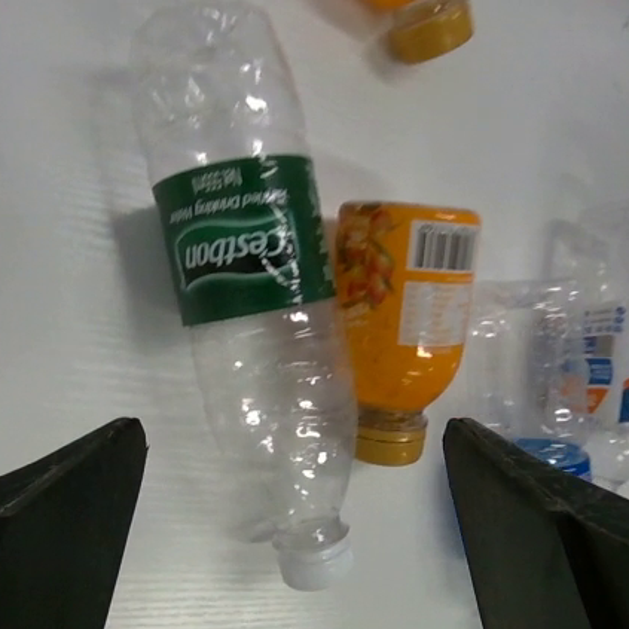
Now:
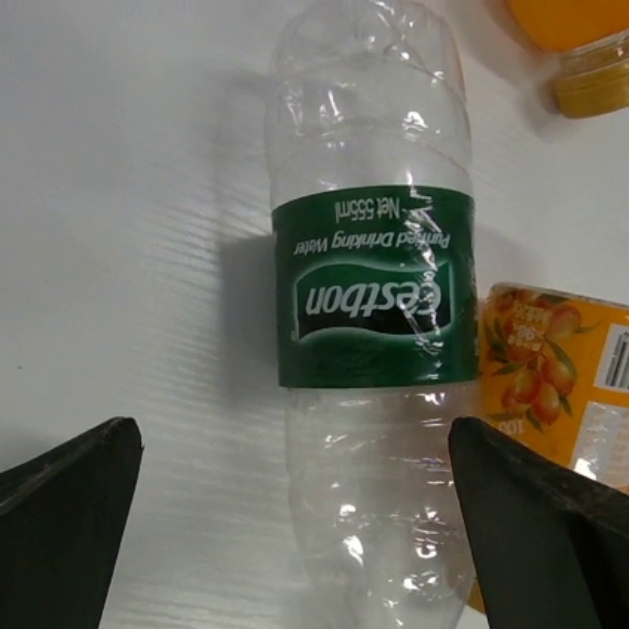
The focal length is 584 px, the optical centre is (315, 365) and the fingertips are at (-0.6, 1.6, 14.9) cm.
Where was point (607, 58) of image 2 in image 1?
[427, 13]
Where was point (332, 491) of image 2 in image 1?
[238, 402]
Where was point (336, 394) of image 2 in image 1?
[224, 325]
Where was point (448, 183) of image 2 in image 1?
[283, 149]
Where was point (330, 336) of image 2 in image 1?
[208, 282]
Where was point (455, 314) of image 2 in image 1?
[301, 250]
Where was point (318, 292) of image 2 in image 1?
[192, 249]
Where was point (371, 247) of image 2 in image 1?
[224, 210]
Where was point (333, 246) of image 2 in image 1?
[196, 212]
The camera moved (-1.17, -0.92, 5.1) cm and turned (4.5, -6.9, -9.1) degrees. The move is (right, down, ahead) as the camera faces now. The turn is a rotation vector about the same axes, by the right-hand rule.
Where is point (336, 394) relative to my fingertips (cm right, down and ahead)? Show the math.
Match in image 1: (224, 325)
Lens distortion: small
With the camera's turn undone = (224, 325) rotated by (-4.5, 6.9, 9.1) degrees = (299, 363)
Disparity in x = 299 - 336 = -37 px
Pixels from centre = 299 - 315 = -16 px
Depth = (focal length * move right - pixels from centre * move ahead) / disparity = (584 * (-1.17) - (-16) * 5.1) / (-37) = (-683.28 - (-81.6)) / (-37) = -601.68 / (-37) = 16.3 cm
Right of the camera = (x - centre x) * depth / focal length = (336 - 315) * 16.3 / 584 = 0.6 cm
Down from the camera = (y - centre y) * depth / focal length = (394 - 365) * 16.3 / 584 = 0.8 cm
From the fingertips = (right, down, depth) - fingertips = (0.6, 0.8, 16.3) - (-0.6, 1.6, 14.9) = (1.2, -0.8, 1.4) cm
If I closed now, would that point be between the fingertips? maybe
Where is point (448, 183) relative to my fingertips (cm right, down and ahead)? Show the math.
Match in image 1: (283, 149)
Lens distortion: small
With the camera's turn undone = (283, 149) rotated by (-4.5, 6.9, 9.1) degrees = (383, 202)
Disparity in x = 383 - 448 = -65 px
Pixels from centre = 383 - 315 = 68 px
Depth = (focal length * move right - pixels from centre * move ahead) / disparity = (584 * (-1.17) - 68 * 5.1) / (-65) = (-683.28 - 346.8) / (-65) = -1030.08 / (-65) = 15.8 cm
Right of the camera = (x - centre x) * depth / focal length = (448 - 315) * 15.8 / 584 = 3.6 cm
Down from the camera = (y - centre y) * depth / focal length = (183 - 365) * 15.8 / 584 = -4.9 cm
From the fingertips = (right, down, depth) - fingertips = (3.6, -4.9, 15.8) - (-0.6, 1.6, 14.9) = (4.2, -6.5, 0.9) cm
If I closed now, would that point be between the fingertips? no
